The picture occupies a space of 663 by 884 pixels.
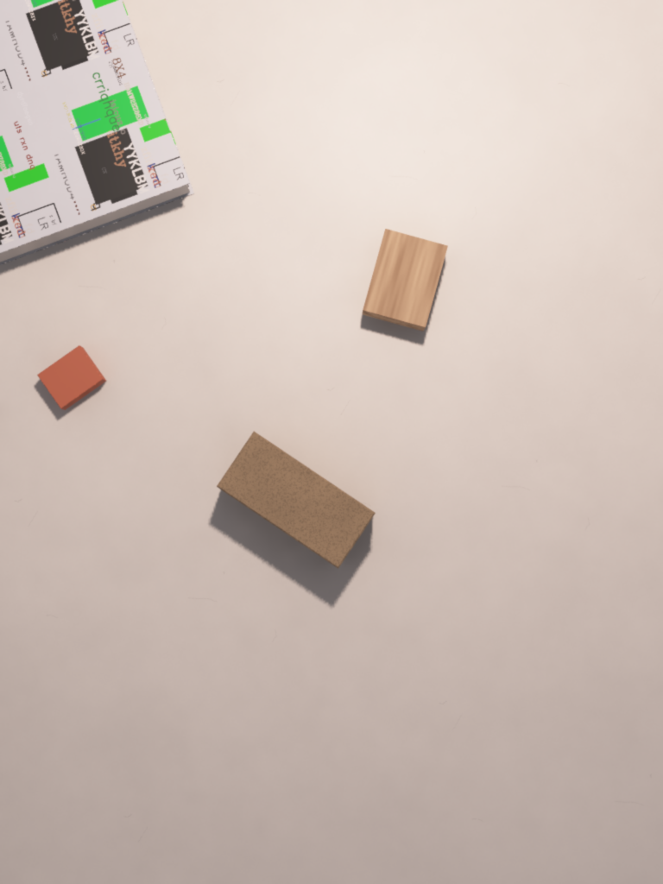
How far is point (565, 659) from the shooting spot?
760 millimetres

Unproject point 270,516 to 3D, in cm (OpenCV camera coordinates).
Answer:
(-3.4, 4.2, 72.7)

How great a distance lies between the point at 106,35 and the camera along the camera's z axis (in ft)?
2.45

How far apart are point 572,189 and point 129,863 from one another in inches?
18.75

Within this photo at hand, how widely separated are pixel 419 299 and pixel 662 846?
0.35m

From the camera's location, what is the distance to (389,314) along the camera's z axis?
2.454 feet

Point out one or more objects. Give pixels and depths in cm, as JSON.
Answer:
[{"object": "box", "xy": [295, 499], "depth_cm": 72.7}]

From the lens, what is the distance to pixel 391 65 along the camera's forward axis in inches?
30.42

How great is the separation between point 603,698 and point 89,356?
14.31 inches

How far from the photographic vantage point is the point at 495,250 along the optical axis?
30.26 inches

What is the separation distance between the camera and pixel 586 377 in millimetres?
766

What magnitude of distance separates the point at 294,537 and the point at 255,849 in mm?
189

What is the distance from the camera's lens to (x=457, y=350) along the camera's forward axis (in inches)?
30.18

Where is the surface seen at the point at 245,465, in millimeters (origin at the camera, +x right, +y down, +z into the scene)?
(-48, 13, 728)

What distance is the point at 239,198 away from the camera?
770 mm
